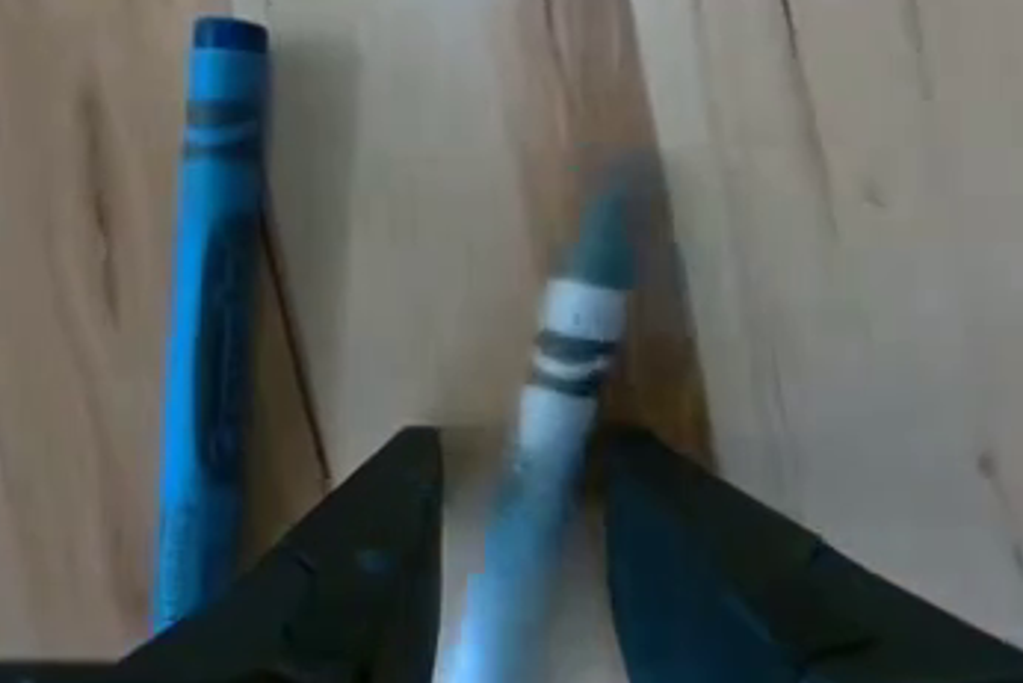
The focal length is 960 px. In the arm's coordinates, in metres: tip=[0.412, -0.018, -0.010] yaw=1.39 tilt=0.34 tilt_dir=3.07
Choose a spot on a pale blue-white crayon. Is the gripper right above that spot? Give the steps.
Pale blue-white crayon: pixel (563, 347)
Going straight down, the gripper lands at: (532, 476)
Gap right in the picture ≈ 0.003 m
Gap up in the picture ≈ 0.015 m
Picture right, in the arm's axes = (cos(yaw), sin(yaw)) = (cos(1.39), sin(1.39)) = (0.180, 0.984)
Picture up, in the arm's axes = (-sin(yaw), cos(yaw)) = (-0.984, 0.180)
Move = gap right × picture right + gap up × picture up = 0.003 × (0.180, 0.984) + 0.015 × (-0.984, 0.180) = (-0.014, 0.006) m
New position = tip + move = (0.412, -0.018) + (-0.014, 0.006) = (0.398, -0.012) m
Length of the move = √((-0.014)² + 0.006²) = 0.015 m
Lined up (within 0.02 m)? 0.015 < 0.02, so yes
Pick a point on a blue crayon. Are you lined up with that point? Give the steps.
Blue crayon: pixel (211, 332)
Going straight down, the gripper lands at: (532, 476)
Gap right in the picture ≈ -0.033 m
Gap up in the picture ≈ 0.016 m
Picture right, in the arm's axes = (cos(yaw), sin(yaw)) = (cos(1.39), sin(1.39)) = (0.180, 0.984)
Picture up, in the arm's axes = (-sin(yaw), cos(yaw)) = (-0.984, 0.180)
Move = gap right × picture right + gap up × picture up = -0.033 × (0.180, 0.984) + 0.016 × (-0.984, 0.180) = (-0.022, -0.030) m
New position = tip + move = (0.412, -0.018) + (-0.022, -0.030) = (0.390, -0.048) m
Length of the move = √((-0.022)² + (-0.030)²) = 0.037 m
Lined up (within 0.02 m)? 0.037 ≥ 0.02, so no
